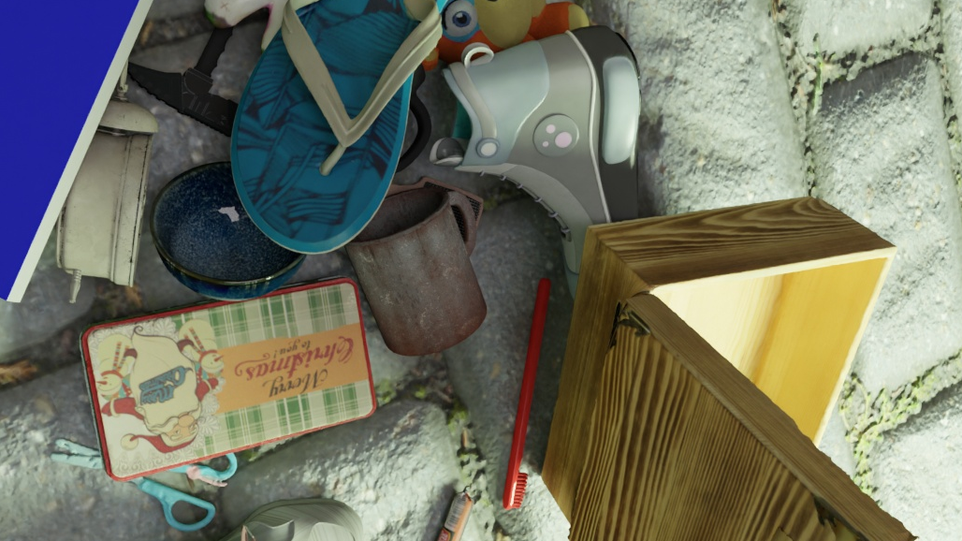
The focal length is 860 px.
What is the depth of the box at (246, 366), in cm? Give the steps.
Edge pixels: (93, 407), (368, 349)
True size across the line of sight ≈ 21.1 cm
Apparent size = √((368 − 93)² + (407 − 349)²) = 281 px
Distance from the camera = focal length × true size / apparent size = 860 × 21.1 / 281 = 64.6 cm
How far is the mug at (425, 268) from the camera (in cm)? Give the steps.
Edge pixels: (423, 178), (422, 356)
True size across the line of sight ≈ 14.1 cm
Apparent size = √((423 − 422)² + (356 − 178)²) = 178 px
Distance from the camera = focal length × true size / apparent size = 860 × 14.1 / 178 = 68.1 cm
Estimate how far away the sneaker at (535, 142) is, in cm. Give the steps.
Edge pixels: (571, 30), (571, 293)
True size across the line of sight ≈ 21.3 cm
Apparent size = 293 − 30 = 263 px
Distance from the camera = focal length × true size / apparent size = 860 × 21.3 / 263 = 69.7 cm
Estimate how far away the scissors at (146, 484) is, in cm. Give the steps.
Edge pixels: (50, 456), (235, 472)
True size across the line of sight ≈ 14.0 cm
Apparent size = √((235 − 50)² + (472 − 456)²) = 186 px
Distance from the camera = focal length × true size / apparent size = 860 × 14.0 / 186 = 64.7 cm
